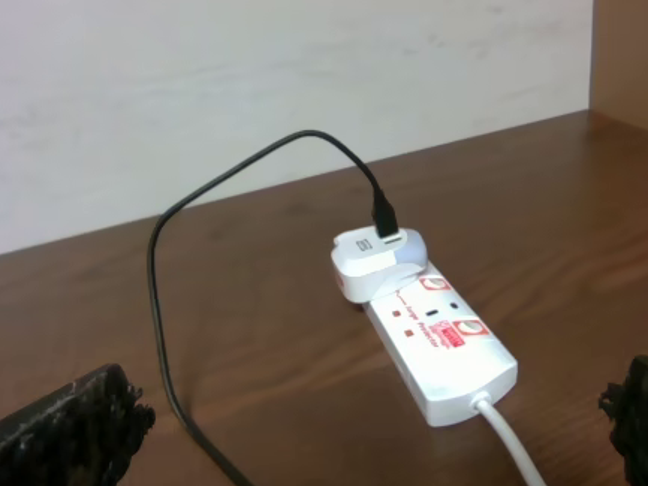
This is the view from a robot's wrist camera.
The spot at (488, 446) appears at a camera distance of 10.2 inches.
The spot at (124, 420) appears at a camera distance of 3.8 inches.
The spot at (621, 163) appears at a camera distance of 20.3 inches.
The spot at (44, 48) appears at a camera distance of 19.6 inches.
The spot at (523, 114) appears at a camera distance of 26.0 inches.
